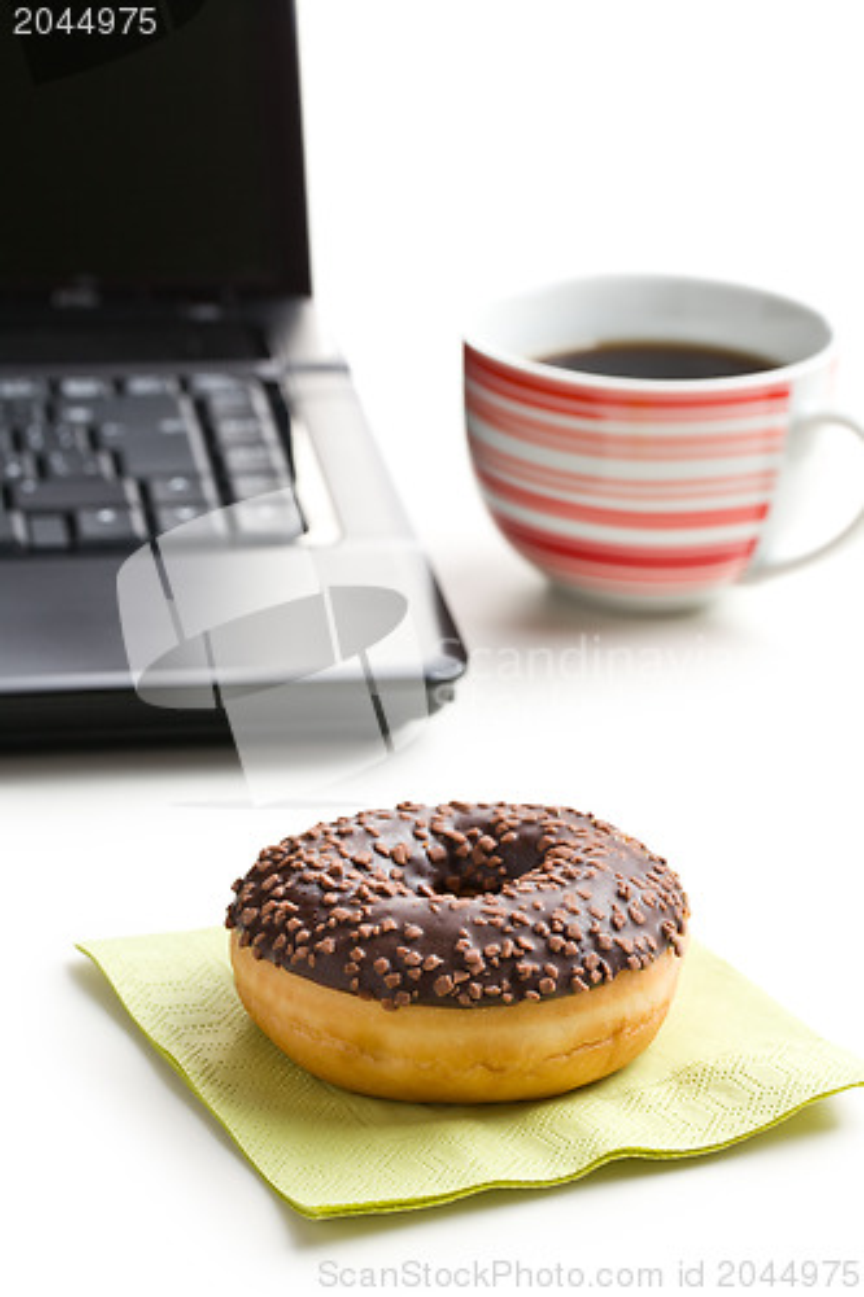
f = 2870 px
[request] Figure out the length of the doughnut at pixel <460, 948>.
[reply] 8.9 centimetres
